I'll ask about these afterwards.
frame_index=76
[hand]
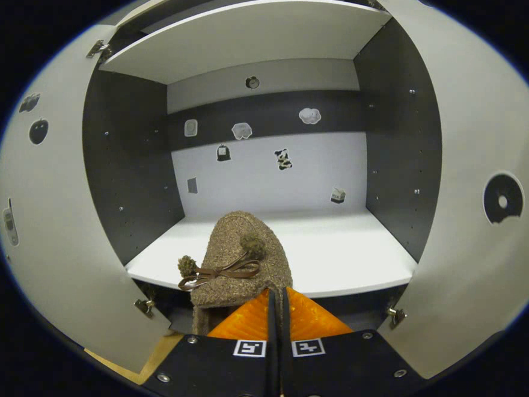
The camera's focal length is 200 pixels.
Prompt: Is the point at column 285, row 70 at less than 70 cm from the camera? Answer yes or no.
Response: yes

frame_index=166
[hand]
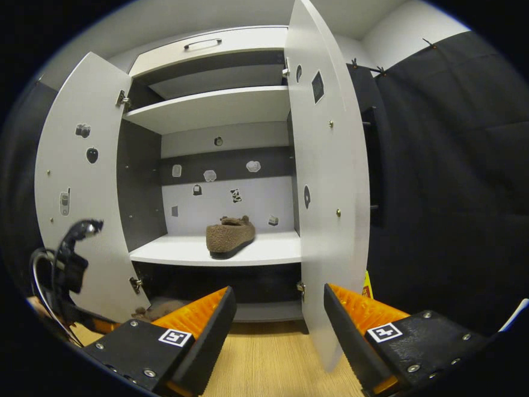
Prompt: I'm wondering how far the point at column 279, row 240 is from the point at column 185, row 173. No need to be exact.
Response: 46 cm

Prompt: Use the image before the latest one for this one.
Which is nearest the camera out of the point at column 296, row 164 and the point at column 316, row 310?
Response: the point at column 316, row 310

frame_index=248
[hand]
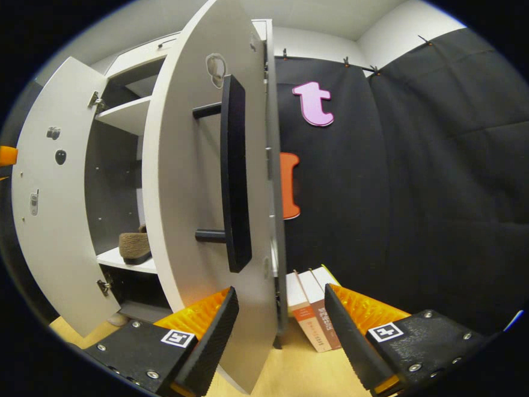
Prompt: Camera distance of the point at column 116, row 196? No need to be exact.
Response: 51 cm

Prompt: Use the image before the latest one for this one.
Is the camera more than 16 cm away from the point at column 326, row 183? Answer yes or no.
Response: yes

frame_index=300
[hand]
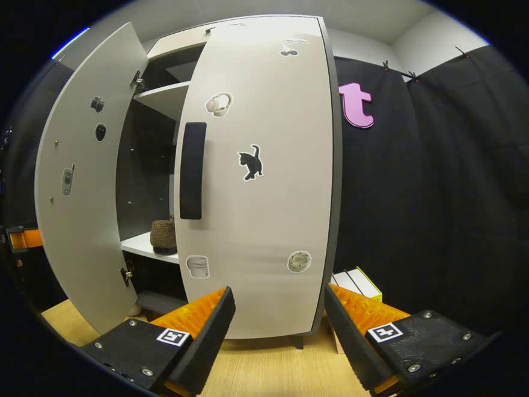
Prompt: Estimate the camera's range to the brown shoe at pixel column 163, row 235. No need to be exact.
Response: 37 cm

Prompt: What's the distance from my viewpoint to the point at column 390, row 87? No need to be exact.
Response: 75 cm

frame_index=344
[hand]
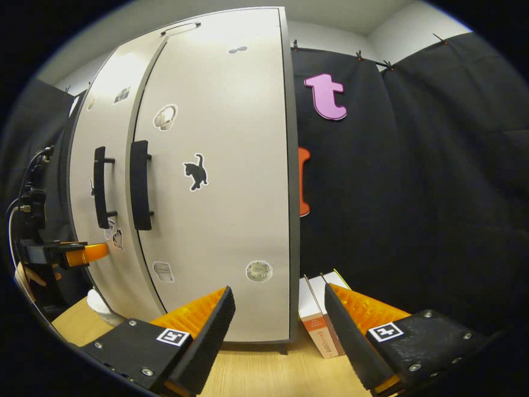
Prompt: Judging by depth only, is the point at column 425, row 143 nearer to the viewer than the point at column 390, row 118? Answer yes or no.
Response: yes

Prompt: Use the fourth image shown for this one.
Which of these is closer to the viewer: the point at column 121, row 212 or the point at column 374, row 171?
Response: the point at column 121, row 212

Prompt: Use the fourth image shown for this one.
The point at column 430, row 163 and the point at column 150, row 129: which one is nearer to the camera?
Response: the point at column 150, row 129

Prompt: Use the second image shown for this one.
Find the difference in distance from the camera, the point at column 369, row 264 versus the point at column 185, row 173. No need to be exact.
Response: 17 cm

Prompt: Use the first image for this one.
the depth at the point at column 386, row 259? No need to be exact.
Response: 25 cm

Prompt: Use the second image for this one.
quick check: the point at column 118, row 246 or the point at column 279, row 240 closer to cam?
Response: the point at column 118, row 246

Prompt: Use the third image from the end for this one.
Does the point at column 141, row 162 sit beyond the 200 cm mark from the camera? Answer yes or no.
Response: no

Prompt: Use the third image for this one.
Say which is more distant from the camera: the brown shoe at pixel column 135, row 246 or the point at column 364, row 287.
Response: the point at column 364, row 287

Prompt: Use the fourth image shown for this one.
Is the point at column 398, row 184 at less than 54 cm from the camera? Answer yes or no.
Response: no

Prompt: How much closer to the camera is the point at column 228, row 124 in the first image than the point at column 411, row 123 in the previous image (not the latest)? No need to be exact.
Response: 29 cm

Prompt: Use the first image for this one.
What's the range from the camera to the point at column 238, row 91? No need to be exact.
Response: 41 cm

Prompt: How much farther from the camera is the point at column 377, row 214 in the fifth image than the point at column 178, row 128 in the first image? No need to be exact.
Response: 36 cm

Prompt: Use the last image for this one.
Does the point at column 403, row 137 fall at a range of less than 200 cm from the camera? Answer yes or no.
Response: yes

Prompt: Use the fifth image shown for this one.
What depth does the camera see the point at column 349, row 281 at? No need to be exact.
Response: 86 cm

